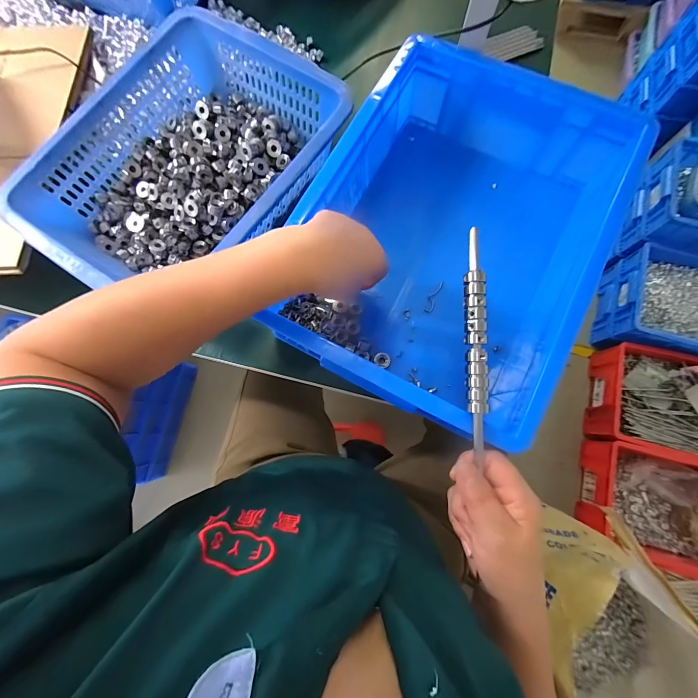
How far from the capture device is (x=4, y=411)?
18.3 centimetres

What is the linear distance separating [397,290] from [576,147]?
0.283 m

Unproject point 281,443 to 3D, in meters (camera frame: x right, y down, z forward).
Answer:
(-0.110, 0.154, 0.524)

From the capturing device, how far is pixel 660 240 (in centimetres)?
107.2

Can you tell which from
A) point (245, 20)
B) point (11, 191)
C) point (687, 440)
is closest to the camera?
point (11, 191)

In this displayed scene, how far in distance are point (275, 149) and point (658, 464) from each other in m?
1.398

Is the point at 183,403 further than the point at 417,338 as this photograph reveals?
Yes

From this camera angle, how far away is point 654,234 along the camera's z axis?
104.5cm

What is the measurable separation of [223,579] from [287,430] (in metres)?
0.353

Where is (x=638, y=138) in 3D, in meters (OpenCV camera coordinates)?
(0.318, -0.231, 0.352)

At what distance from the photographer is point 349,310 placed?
0.412 metres

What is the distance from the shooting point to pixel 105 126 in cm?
40.0

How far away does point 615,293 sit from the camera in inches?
45.41

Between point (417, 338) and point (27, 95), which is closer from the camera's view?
point (417, 338)

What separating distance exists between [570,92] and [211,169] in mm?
433

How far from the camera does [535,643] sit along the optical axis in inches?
9.66

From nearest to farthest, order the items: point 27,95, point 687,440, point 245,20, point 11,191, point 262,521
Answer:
point 262,521
point 11,191
point 27,95
point 245,20
point 687,440

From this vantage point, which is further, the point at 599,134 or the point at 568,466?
the point at 568,466

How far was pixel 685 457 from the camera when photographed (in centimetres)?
104.1

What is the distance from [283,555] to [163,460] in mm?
1066

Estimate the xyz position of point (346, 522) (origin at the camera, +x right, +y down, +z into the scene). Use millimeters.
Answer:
(-2, 131, 243)

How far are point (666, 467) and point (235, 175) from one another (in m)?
1.430

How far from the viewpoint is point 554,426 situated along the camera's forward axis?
126.1cm
